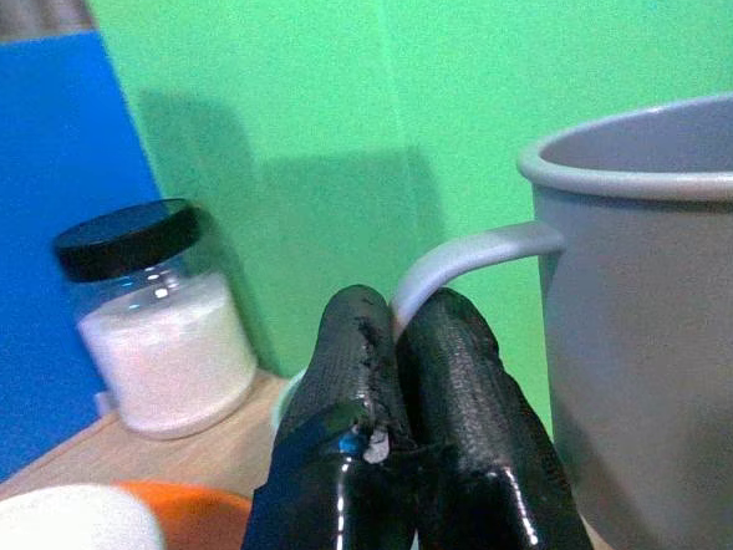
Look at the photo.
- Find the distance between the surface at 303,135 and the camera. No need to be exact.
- 28 cm
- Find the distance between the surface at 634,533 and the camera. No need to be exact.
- 10 cm
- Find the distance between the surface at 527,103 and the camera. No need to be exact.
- 19 cm
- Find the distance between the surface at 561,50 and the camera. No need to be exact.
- 17 cm
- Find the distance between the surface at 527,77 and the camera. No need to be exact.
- 19 cm
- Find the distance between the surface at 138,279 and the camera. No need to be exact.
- 33 cm
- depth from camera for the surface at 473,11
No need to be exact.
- 19 cm
